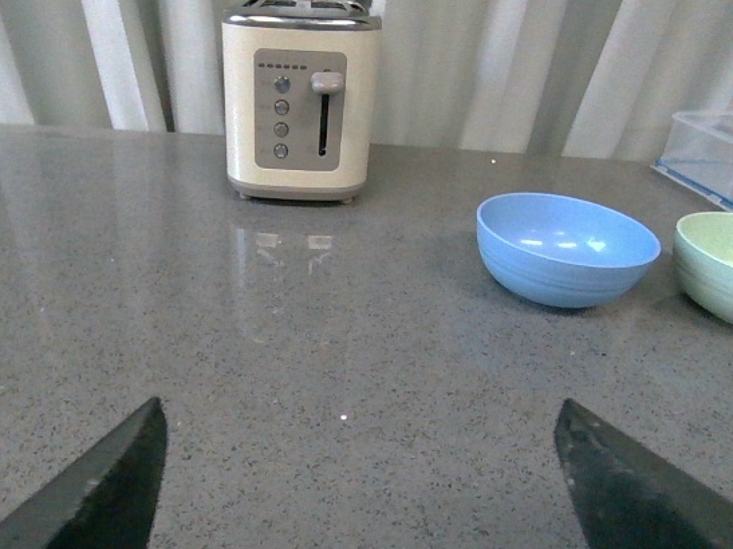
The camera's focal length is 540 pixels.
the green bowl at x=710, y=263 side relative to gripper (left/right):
right
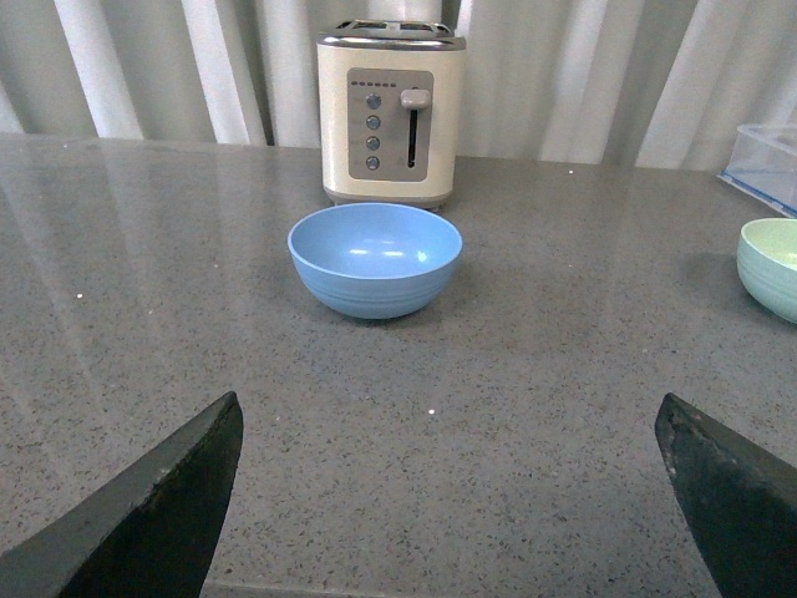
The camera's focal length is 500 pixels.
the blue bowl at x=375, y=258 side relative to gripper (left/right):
left
